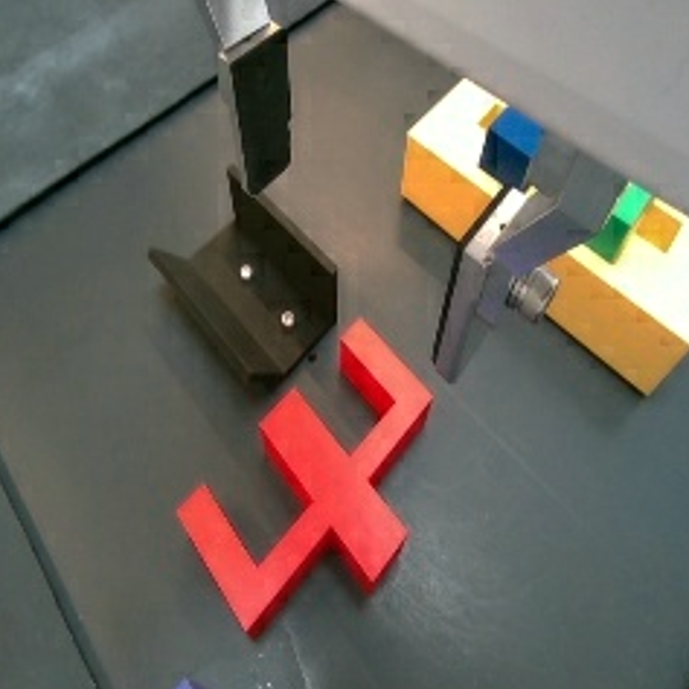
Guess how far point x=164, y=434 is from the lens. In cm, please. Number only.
31.7
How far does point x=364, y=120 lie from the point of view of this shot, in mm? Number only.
469
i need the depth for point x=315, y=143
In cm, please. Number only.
45.2
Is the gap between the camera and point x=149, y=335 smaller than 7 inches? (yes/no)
no
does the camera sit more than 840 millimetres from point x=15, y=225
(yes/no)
no
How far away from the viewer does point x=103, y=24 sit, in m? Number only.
0.430
